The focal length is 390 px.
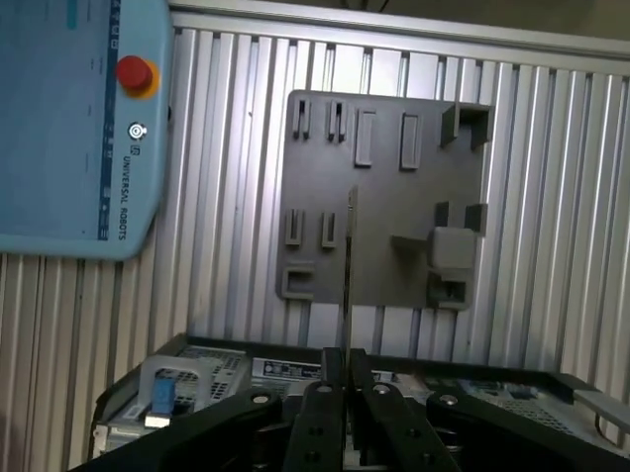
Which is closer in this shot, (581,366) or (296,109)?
(296,109)

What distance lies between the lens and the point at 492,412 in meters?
0.095

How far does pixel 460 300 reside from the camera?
376 millimetres

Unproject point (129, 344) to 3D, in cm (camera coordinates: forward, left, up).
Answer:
(40.5, 19.5, -11.4)

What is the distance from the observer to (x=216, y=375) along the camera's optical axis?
339 mm

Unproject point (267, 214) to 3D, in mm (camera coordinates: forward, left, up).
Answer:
(409, 49, 23)

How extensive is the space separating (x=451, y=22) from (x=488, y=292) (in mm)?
291

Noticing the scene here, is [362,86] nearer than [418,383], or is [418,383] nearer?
[418,383]

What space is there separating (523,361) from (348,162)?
286 millimetres

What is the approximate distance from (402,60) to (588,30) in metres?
1.248

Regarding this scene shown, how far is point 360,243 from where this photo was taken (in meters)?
0.405

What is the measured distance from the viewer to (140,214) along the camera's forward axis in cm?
36.8

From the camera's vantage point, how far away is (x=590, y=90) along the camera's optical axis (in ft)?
1.375

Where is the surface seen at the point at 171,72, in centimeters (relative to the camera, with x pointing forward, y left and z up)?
(40.7, 15.0, 17.1)

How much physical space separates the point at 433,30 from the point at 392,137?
4.86 inches

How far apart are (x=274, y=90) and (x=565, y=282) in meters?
0.373

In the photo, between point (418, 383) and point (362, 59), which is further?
point (362, 59)

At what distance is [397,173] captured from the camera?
0.404 meters

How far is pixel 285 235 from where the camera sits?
383 millimetres

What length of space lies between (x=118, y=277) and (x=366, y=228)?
266 millimetres

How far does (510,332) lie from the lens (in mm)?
416
